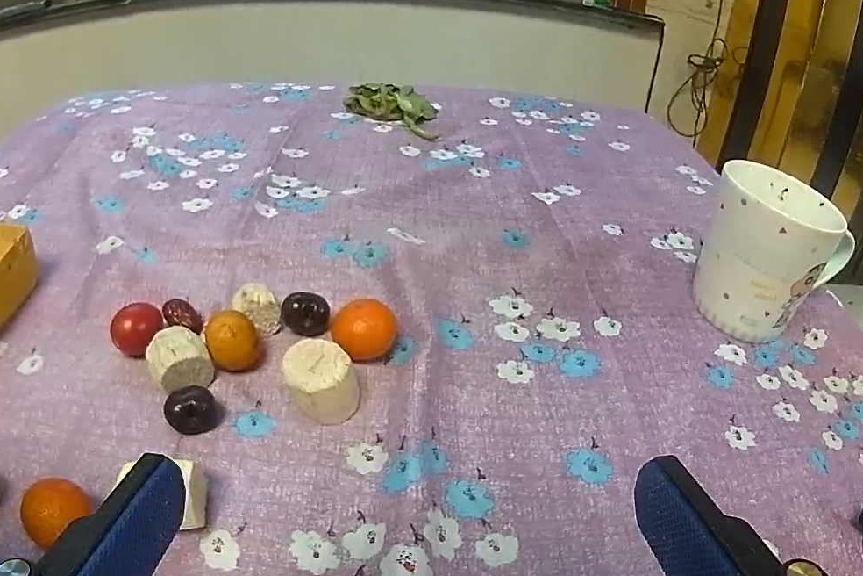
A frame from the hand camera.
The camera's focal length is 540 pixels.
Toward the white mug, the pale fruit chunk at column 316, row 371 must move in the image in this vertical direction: up.
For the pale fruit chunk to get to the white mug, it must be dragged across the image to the right.
